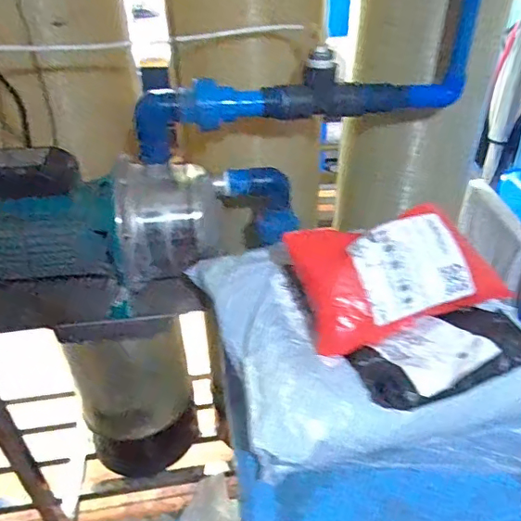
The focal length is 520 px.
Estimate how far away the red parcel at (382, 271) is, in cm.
52.2
